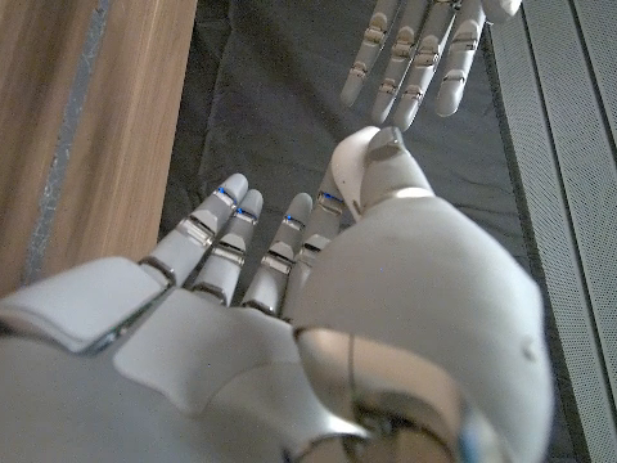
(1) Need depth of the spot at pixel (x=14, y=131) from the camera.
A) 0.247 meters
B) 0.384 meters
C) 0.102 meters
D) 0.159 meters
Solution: D
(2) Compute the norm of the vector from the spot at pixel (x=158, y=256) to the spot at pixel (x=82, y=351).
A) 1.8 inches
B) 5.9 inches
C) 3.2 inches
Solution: A
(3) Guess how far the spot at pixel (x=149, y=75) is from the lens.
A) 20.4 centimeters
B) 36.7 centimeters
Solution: B
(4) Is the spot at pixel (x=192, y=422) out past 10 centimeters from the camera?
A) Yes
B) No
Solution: B
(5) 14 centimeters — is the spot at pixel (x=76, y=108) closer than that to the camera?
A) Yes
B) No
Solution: B
